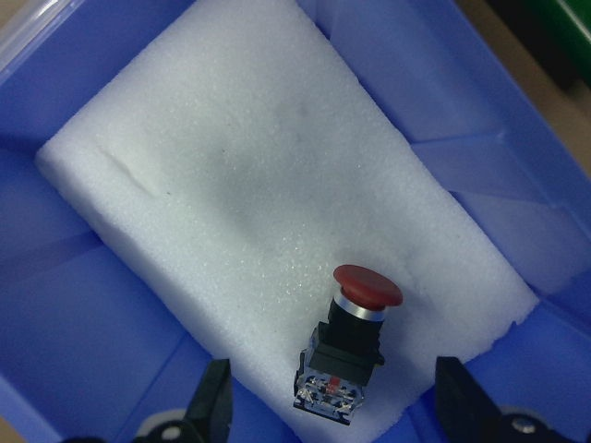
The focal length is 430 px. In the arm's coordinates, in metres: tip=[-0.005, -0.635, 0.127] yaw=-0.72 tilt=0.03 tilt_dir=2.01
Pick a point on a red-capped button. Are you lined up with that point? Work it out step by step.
Red-capped button: pixel (366, 286)
Spot straight below the gripper: (325, 314)
Offset right in the picture ~ 0.021 m
Offset up in the picture ~ 0.018 m
Picture right, in the arm's axes = (cos(yaw), sin(yaw)) = (cos(-0.72), sin(-0.72)) = (0.752, -0.659)
Picture up, in the arm's axes = (-sin(yaw), cos(yaw)) = (0.659, 0.752)
Move = offset right * picture right + offset up * picture up = 0.021 * (0.752, -0.659) + 0.018 * (0.659, 0.752) = (0.028, 0.000) m
New position = tip + move = (-0.005, -0.635) + (0.028, 0.000) = (0.023, -0.635) m
Distance to move = sqrt(0.028**2 + 0.000**2) = 0.028 m
Lined up (within 0.02 m)? 0.028 >= 0.02, so no
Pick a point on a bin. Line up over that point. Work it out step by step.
Bin: pixel (97, 357)
Spot straight below the gripper: (325, 314)
Offset right in the picture ~ -0.102 m
Offset up in the picture ~ -0.003 m
Picture right, in the arm's axes = (cos(yaw), sin(yaw)) = (cos(-0.72), sin(-0.72)) = (0.752, -0.659)
Picture up, in the arm's axes = (-sin(yaw), cos(yaw)) = (0.659, 0.752)
Move = offset right * picture right + offset up * picture up = -0.102 * (0.752, -0.659) + (-0.003) * (0.659, 0.752) = (-0.079, 0.065) m
New position = tip + move = (-0.005, -0.635) + (-0.079, 0.065) = (-0.084, -0.570) m
Distance to move = sqrt((-0.079)**2 + 0.065**2) = 0.102 m
Lined up before the move (within 0.02 m)? 0.102 >= 0.02, so no
